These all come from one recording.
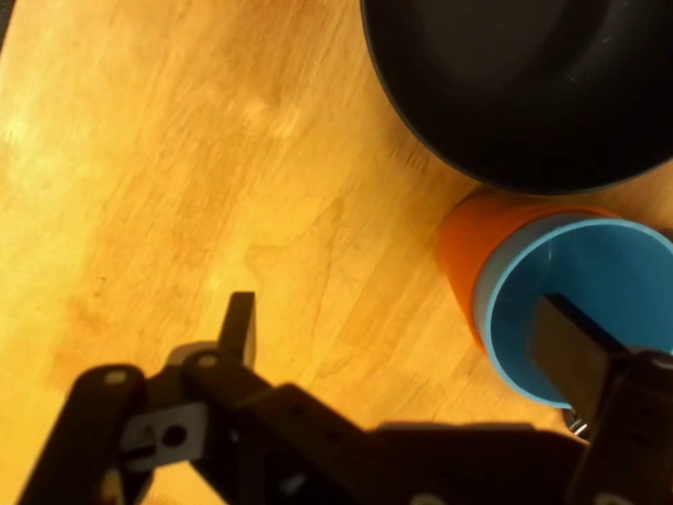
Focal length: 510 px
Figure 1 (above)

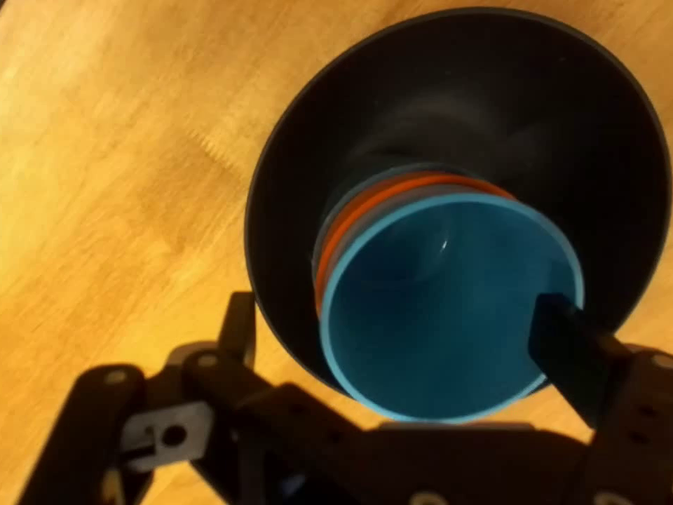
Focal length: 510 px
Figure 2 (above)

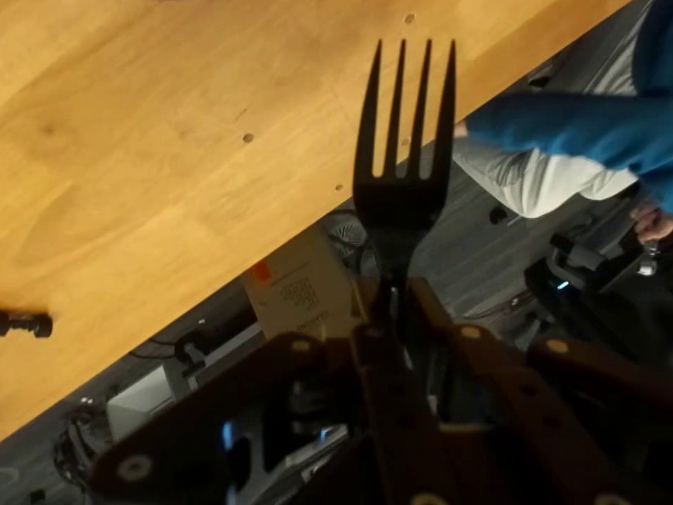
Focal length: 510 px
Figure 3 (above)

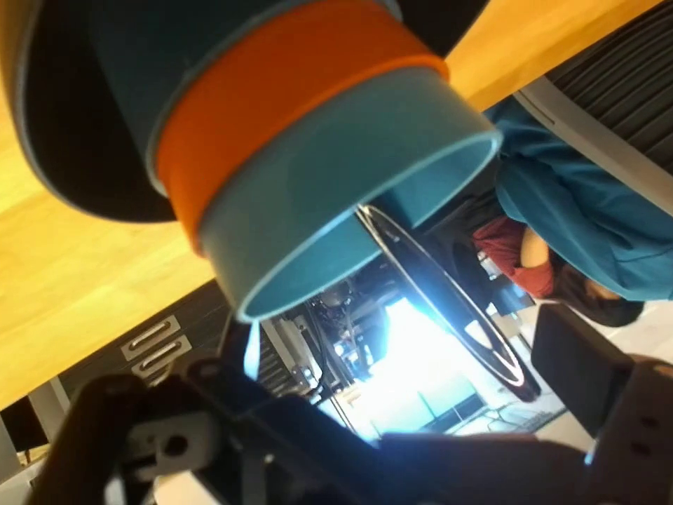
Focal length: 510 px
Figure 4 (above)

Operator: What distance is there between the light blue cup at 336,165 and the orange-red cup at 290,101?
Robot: 1.7 centimetres.
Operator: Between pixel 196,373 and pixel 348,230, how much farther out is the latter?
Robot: 6.3 centimetres.
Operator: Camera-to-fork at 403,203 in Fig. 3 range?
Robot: 16.0 centimetres.
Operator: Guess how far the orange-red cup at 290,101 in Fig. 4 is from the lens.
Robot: 10.4 centimetres.
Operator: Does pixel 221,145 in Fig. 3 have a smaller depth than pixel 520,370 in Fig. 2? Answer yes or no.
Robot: No.
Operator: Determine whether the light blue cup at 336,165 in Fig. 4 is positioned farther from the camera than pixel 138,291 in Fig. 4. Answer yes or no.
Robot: No.
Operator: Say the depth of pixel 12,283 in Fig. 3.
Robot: 41.5 centimetres.
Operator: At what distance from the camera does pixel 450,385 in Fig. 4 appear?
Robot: 384.9 centimetres.
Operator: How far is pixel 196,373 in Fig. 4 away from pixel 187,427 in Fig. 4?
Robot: 1.3 centimetres.
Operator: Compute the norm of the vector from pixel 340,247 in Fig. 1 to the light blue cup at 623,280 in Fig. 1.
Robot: 13.6 centimetres.
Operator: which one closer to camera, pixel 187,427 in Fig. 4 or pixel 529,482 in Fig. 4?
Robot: Pixel 529,482 in Fig. 4.
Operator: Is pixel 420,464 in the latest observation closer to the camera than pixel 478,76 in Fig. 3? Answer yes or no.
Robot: Yes.
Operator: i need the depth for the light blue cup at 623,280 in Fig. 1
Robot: 23.2 centimetres.
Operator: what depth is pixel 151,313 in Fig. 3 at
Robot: 53.8 centimetres.
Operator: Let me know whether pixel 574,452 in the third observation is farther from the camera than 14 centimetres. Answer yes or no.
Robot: No.
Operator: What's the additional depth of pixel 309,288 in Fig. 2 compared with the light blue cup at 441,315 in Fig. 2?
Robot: 3.6 centimetres.
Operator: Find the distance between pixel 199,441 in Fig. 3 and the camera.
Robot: 8.8 centimetres.
